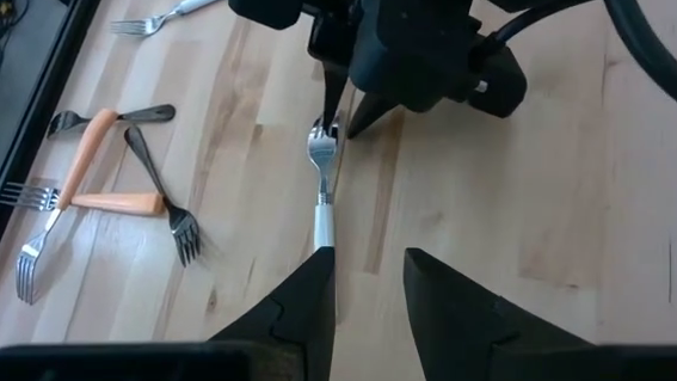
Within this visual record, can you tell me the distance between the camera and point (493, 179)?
26.3cm

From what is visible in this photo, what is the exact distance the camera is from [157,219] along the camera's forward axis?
13.49 inches

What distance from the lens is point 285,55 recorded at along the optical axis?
0.356m

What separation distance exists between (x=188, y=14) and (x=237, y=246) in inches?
10.68

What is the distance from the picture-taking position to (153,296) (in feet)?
1.046

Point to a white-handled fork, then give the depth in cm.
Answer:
[322,216], 28.8 cm

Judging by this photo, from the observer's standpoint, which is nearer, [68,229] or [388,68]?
[388,68]

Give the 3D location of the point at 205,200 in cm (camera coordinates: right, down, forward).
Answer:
(-11.5, 0.8, 33.3)

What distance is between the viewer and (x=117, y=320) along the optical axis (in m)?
0.323

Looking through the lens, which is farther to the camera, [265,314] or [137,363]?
[265,314]

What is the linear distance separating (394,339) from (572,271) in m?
0.117

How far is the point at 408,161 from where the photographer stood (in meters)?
0.287

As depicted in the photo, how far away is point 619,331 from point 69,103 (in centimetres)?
54.3

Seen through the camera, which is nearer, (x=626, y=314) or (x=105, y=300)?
(x=626, y=314)

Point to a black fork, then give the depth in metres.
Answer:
(164, 198), 0.343 metres

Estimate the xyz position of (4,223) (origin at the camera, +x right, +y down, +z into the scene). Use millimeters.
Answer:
(-353, 35, 400)

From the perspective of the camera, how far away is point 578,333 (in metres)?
0.222

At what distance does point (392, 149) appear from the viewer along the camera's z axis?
0.294 m

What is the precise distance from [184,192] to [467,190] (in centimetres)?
23.8
